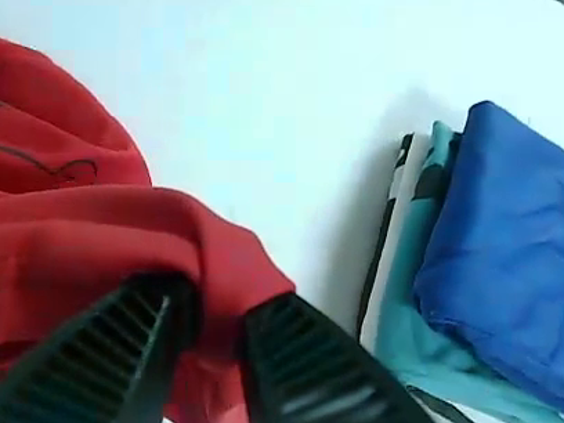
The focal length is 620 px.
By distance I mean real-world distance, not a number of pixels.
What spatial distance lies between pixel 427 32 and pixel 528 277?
0.185 meters

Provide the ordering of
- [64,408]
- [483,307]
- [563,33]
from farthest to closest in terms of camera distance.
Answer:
[563,33] > [483,307] > [64,408]

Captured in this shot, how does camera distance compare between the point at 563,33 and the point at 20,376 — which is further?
the point at 563,33

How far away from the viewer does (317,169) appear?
14.41 inches

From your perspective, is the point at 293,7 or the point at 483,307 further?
the point at 293,7

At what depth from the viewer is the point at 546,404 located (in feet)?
0.952

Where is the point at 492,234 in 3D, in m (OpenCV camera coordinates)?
(0.098, 0.010, 0.298)

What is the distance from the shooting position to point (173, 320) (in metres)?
0.119

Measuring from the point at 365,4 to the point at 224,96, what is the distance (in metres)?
0.116

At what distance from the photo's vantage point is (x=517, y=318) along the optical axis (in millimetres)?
282

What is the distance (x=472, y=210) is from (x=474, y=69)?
0.481 ft

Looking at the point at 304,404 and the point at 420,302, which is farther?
the point at 420,302

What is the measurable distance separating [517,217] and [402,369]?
0.304 feet

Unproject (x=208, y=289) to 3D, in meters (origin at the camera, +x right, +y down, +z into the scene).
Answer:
(-0.015, 0.016, 0.124)

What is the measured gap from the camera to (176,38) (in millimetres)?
365

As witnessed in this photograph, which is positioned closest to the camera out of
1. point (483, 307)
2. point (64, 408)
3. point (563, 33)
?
point (64, 408)

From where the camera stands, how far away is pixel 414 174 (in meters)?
0.347

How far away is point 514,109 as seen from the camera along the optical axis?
1.343 feet

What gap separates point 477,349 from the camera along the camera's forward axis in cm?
28.0

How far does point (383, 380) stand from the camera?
3.80 inches

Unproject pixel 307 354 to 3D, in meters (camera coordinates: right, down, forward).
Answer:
(0.004, 0.023, 0.103)

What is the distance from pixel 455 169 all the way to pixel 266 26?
14.7 centimetres
